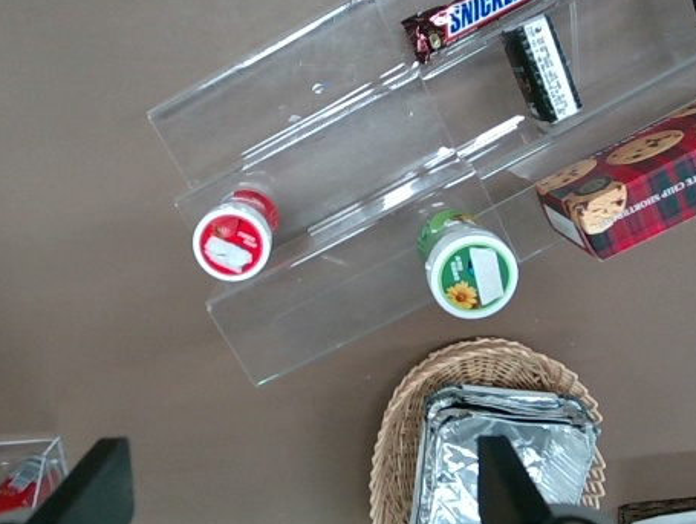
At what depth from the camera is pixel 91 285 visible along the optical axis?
608mm

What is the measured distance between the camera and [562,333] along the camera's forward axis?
2.059 ft

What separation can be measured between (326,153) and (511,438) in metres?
0.31

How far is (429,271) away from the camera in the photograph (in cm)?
38.1

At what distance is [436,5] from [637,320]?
373 mm

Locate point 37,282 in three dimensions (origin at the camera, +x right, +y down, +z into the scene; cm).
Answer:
(-30.8, 2.0, 60.8)

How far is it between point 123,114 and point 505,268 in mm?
388

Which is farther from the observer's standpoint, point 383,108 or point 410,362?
point 410,362

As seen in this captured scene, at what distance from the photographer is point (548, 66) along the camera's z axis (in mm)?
445

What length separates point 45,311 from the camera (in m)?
0.62

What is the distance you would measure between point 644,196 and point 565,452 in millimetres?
293

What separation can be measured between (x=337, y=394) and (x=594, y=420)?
250mm

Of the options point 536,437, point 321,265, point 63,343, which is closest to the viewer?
point 321,265

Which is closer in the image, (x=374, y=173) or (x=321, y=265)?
(x=321, y=265)

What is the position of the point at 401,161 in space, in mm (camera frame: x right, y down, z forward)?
(51, -95, 570)

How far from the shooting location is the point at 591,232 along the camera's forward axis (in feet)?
1.25

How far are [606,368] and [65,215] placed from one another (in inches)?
22.35

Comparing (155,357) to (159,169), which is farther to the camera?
(155,357)

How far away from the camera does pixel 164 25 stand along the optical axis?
539 millimetres

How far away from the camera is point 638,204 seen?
369 mm

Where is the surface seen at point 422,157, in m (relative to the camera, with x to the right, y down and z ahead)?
(0.071, -0.099, 0.569)

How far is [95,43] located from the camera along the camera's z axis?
0.54 m

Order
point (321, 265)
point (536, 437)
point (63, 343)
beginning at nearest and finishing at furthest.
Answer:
1. point (321, 265)
2. point (536, 437)
3. point (63, 343)
